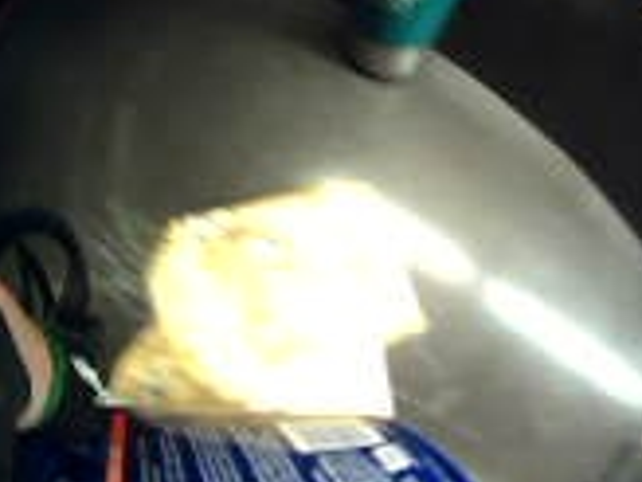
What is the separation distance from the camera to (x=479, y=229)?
0.285 m

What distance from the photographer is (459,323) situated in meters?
0.278

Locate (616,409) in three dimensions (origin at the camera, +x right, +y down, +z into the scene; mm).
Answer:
(454, 234, 258)

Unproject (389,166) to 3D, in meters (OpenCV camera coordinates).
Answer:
(0.065, -0.075, 0.289)

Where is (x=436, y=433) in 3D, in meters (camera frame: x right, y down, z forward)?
(0.127, 0.213, 0.269)

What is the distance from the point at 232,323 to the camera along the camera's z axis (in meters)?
0.245

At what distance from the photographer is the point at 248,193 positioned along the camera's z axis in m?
0.280

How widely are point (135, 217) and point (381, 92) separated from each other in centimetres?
28.0

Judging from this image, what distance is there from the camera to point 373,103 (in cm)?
29.8

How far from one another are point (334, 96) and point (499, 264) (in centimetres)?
24.6

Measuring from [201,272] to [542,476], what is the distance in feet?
1.685

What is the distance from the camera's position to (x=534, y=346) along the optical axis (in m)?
0.273

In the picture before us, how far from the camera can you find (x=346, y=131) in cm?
29.3

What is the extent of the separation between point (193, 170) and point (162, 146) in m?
0.050

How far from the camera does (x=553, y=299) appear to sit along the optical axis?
0.910 feet

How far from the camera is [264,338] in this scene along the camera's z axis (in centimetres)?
24.1

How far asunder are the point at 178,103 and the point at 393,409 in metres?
0.403

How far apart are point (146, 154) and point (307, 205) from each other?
0.187 m
